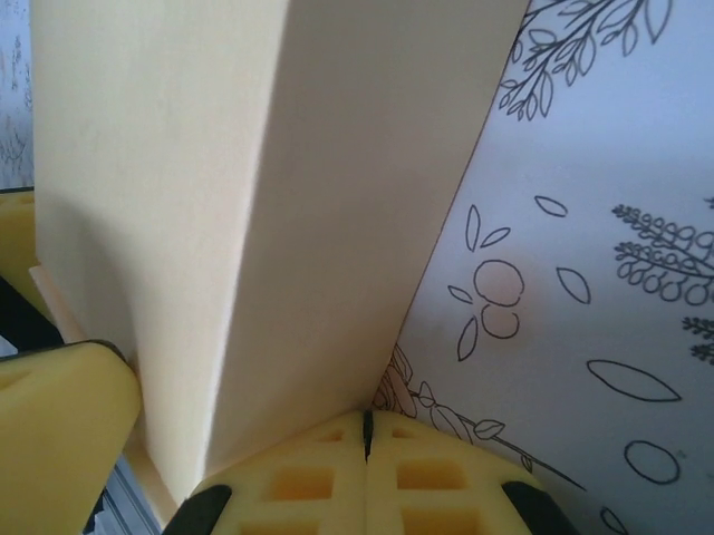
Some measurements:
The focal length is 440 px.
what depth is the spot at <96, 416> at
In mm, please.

73 mm.

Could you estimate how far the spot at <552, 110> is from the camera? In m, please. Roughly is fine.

0.06 m.

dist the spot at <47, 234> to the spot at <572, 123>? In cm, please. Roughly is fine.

14 cm.

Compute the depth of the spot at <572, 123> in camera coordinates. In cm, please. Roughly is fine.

6 cm.

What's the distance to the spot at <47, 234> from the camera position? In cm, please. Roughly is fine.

13 cm.

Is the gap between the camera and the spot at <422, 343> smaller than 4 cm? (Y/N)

N.

